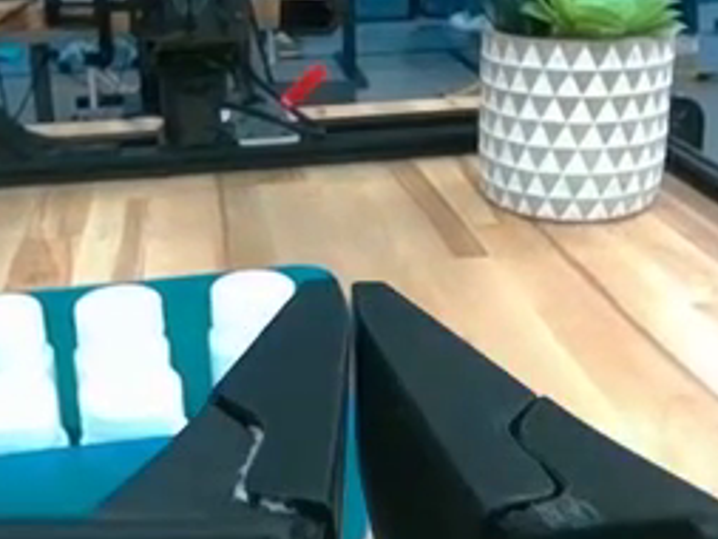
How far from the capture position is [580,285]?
22.22 inches

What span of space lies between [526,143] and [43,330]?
37.8 centimetres

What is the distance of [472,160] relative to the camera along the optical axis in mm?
782

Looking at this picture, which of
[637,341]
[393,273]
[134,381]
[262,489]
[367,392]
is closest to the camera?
[262,489]

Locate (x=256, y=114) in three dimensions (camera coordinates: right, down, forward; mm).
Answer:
(-89, -134, 785)

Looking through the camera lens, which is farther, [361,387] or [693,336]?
[693,336]

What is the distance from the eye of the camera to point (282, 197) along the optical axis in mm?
706

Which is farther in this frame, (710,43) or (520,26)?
(710,43)

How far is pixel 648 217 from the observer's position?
664mm

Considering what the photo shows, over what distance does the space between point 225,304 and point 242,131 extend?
1.293ft

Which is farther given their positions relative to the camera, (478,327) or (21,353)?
(478,327)

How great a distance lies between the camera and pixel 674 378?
1.540 feet

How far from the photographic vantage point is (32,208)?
68.4 centimetres

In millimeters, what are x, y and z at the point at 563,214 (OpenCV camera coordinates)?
(139, -40, 650)

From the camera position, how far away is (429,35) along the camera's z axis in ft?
17.38

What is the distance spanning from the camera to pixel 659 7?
0.61 meters

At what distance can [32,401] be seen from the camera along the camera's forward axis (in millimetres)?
319

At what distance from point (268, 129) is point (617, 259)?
32.8cm

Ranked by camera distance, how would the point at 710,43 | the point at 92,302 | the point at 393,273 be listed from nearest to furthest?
the point at 92,302 < the point at 393,273 < the point at 710,43

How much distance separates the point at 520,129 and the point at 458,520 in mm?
591

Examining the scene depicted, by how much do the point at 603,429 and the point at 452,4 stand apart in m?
5.08

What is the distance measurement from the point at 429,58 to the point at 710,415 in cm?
486.3

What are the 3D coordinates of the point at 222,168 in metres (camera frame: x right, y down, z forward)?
(-0.115, -0.085, 0.762)
